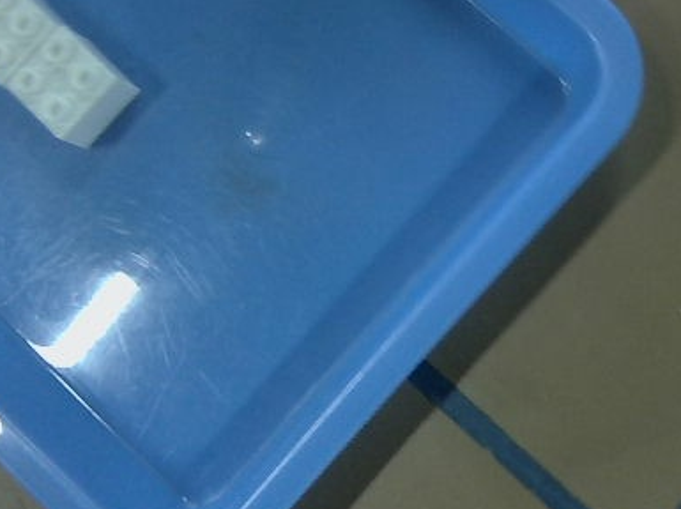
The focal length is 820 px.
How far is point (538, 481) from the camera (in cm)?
30.1
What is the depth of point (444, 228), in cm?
31.3
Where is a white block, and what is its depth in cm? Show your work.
Position in the image: (9, 32)
Edges: (14, 94), (72, 30)
Span in the image = √((72 − 14)² + (94 − 30)²) = 86 px
True span ≈ 3.3 cm
Distance from the camera = focal length × true span / span in the image = 820 × 3.3 / 86 = 31.5 cm
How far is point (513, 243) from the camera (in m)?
0.28
